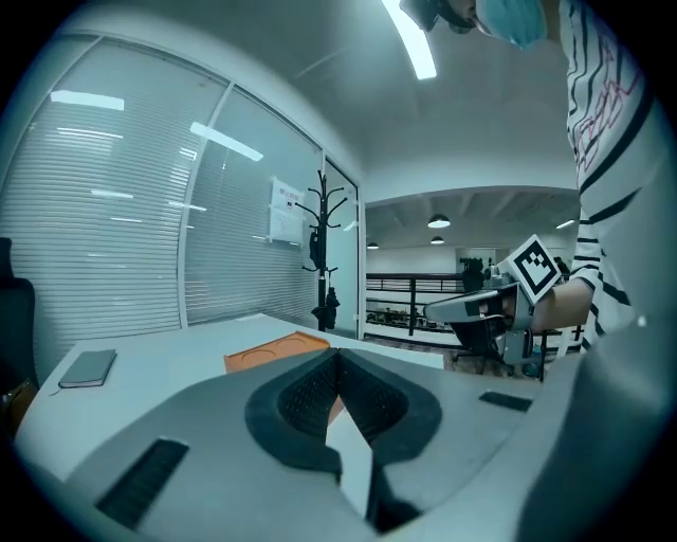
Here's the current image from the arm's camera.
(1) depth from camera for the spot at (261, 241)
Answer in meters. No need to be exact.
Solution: 1.0 meters
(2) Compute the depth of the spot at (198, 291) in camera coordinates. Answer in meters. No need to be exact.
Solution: 0.7 meters
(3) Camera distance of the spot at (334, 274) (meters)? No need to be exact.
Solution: 1.9 meters
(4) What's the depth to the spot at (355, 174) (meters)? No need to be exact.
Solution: 2.2 meters
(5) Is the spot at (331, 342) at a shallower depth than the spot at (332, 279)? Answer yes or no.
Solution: Yes
